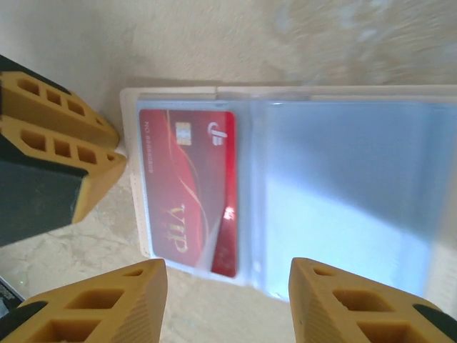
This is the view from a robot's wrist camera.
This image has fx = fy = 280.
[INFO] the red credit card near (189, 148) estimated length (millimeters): 85
